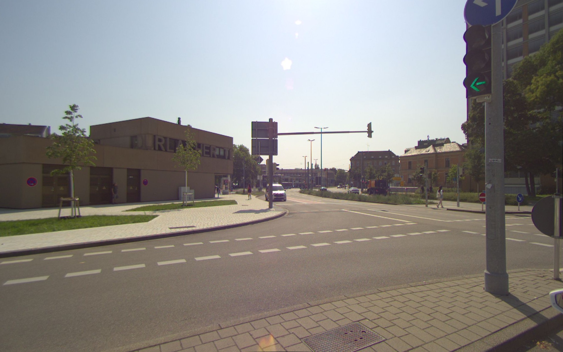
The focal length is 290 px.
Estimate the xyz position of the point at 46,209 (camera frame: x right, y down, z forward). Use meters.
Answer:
(-14.30, 1.85, 17.43)

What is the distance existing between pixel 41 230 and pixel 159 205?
37.3ft

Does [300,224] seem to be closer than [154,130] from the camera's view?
Yes

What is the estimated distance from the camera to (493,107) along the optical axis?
3717 centimetres

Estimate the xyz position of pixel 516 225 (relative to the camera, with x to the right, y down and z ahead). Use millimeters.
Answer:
(8329, 1624, 10332)

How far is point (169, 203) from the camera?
72.6ft

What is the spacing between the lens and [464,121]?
40033 mm

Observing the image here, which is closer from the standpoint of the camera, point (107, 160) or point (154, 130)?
point (107, 160)

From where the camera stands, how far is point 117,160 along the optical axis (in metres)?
24.0

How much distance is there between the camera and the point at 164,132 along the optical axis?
28.3 metres

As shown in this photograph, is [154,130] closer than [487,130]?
Yes

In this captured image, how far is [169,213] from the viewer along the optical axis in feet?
49.4

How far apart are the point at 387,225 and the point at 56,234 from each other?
10398mm

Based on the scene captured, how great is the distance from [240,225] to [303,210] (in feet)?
21.0

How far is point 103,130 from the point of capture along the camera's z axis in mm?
29248

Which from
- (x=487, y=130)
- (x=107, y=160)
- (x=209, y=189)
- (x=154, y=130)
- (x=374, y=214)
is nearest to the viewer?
(x=374, y=214)

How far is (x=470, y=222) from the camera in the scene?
36.8ft

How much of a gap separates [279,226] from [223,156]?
2768cm

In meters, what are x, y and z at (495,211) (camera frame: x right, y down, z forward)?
(12.50, 1.86, 17.04)

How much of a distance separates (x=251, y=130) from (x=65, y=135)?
35.8 ft

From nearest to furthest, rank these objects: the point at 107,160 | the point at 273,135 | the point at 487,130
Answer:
the point at 273,135
the point at 107,160
the point at 487,130

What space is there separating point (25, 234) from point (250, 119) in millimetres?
14527

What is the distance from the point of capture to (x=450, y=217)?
12.6m
